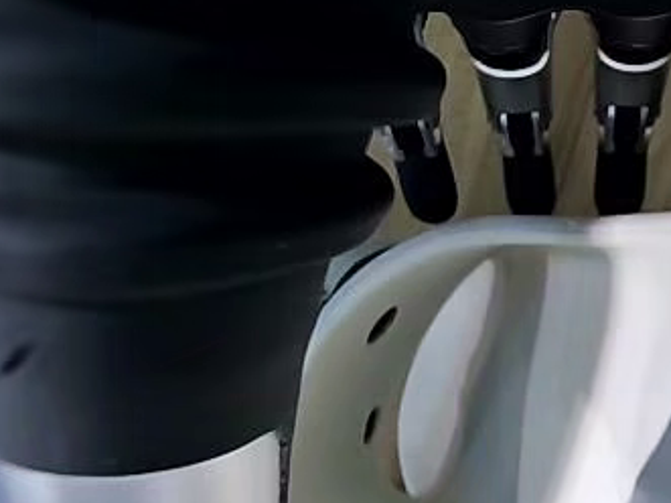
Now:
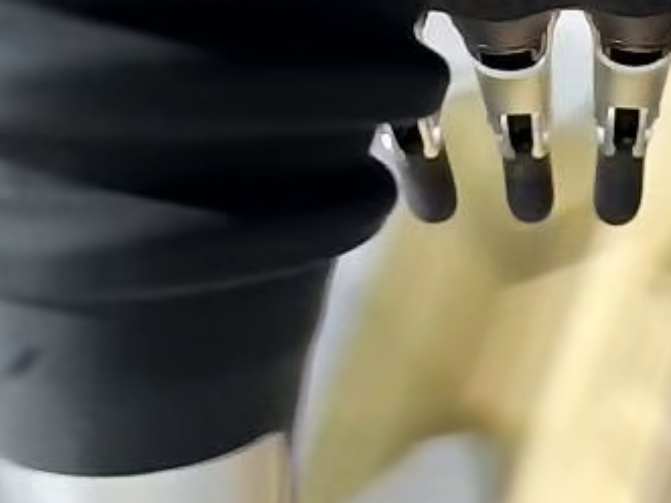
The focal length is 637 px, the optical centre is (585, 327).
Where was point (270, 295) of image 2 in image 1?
on the gripper
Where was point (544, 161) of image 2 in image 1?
on the gripper
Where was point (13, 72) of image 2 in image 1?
on the gripper
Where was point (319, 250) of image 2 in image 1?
on the gripper
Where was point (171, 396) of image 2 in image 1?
on the gripper
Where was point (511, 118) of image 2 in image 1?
on the gripper
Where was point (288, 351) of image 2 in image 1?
on the gripper
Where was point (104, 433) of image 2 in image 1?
on the gripper
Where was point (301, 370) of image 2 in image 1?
on the gripper
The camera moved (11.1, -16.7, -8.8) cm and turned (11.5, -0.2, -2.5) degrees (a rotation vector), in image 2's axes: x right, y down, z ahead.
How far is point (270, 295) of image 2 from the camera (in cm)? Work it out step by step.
Same point in image 1: it moves with the camera, so can't triangulate
Estimated depth: about 6.4 cm
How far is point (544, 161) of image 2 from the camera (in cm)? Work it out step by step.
Same point in image 1: it moves with the camera, so can't triangulate
Estimated depth: about 16.1 cm
